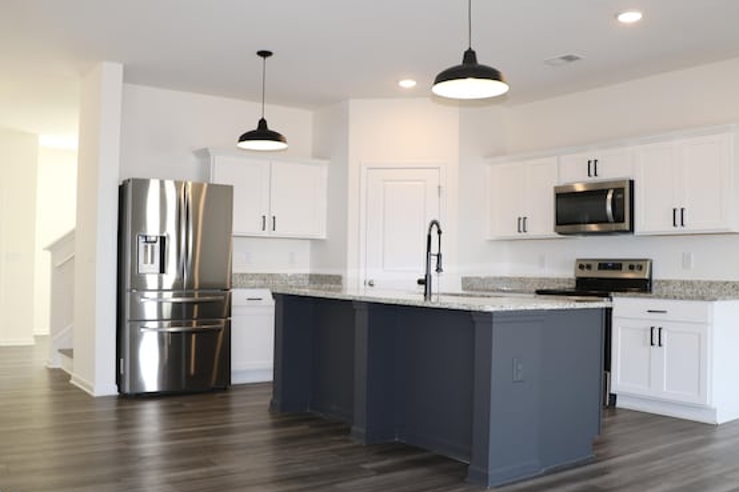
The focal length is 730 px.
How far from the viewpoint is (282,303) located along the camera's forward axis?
5453 mm

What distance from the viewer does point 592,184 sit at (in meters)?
6.45

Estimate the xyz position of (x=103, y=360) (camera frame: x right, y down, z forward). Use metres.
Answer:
(-2.24, 0.96, 6.11)

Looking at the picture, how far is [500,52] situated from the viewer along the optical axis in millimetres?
5738

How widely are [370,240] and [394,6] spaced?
9.95 feet

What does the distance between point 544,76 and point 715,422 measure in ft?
10.3

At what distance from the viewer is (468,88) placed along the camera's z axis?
4.07 meters

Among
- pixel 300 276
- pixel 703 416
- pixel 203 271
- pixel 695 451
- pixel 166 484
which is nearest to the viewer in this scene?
pixel 166 484

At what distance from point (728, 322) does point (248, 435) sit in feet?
11.8

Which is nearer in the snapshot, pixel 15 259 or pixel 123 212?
pixel 123 212

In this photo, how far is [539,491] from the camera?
3.66 metres

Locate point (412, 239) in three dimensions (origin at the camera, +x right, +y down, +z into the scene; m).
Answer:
(0.44, -0.07, 7.33)

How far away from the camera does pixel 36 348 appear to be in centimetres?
931

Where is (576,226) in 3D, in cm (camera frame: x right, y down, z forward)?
(185, -18, 652)

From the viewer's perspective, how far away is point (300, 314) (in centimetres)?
548

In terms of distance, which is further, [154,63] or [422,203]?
[422,203]

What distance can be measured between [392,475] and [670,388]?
8.96 ft

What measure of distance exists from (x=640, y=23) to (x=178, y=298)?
14.0ft

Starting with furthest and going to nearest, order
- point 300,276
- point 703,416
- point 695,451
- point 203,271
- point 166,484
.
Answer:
point 300,276, point 203,271, point 703,416, point 695,451, point 166,484

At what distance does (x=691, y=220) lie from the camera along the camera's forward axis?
5.74 m

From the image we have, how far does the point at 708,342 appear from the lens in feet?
17.5

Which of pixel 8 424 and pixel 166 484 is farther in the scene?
pixel 8 424

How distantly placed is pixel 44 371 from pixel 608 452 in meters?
5.63
